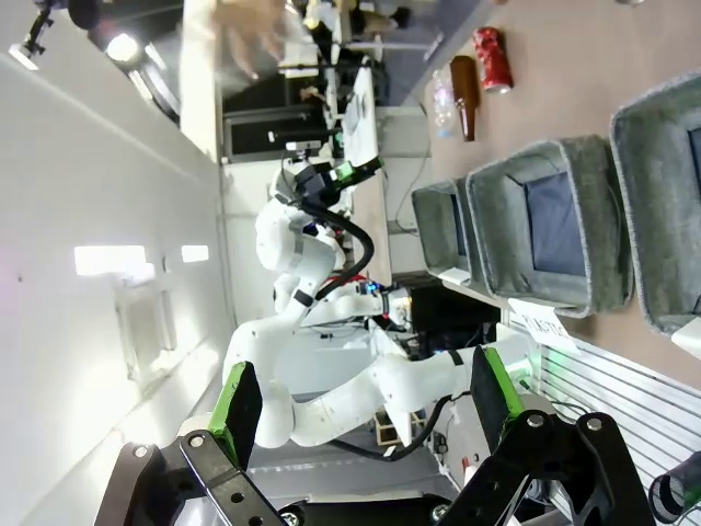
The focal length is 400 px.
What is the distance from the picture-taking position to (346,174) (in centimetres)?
73.6

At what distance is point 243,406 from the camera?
0.125m

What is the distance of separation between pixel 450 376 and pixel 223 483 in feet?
2.512

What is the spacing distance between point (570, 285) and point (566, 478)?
531 millimetres

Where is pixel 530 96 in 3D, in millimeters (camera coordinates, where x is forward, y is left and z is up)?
(580, -315, 301)

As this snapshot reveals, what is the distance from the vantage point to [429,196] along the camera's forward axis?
0.905 meters

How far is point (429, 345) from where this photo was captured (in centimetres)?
164.1

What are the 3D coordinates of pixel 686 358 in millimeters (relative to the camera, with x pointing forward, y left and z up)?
(290, -344, -84)

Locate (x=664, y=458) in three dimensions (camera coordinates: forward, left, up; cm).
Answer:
(37.3, -43.3, -24.8)

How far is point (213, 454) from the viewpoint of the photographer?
92 millimetres

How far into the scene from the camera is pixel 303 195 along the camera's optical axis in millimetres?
739

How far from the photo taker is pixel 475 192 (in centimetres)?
63.3

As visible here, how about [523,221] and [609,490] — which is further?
[523,221]

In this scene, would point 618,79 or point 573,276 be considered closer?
point 618,79

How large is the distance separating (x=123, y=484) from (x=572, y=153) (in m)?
0.452

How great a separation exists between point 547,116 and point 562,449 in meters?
0.610

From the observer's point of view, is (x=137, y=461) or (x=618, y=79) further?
(x=618, y=79)

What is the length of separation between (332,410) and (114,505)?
773 mm

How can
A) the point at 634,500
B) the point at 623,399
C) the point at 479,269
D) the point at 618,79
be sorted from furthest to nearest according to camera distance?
the point at 479,269
the point at 623,399
the point at 618,79
the point at 634,500

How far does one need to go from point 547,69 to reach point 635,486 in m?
0.614

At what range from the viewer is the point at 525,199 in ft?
2.010

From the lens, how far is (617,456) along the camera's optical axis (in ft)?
0.244

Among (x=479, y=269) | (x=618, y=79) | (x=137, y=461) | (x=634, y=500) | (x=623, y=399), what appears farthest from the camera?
(x=479, y=269)
